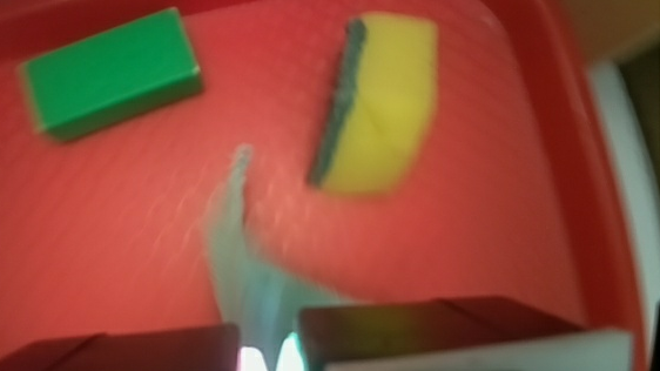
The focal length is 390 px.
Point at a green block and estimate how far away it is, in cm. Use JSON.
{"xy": [134, 68], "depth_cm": 13.2}
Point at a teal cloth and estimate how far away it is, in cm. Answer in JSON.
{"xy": [260, 297], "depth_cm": 13.7}
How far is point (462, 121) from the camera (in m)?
0.15
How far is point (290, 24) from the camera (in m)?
0.15
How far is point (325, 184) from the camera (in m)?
0.14
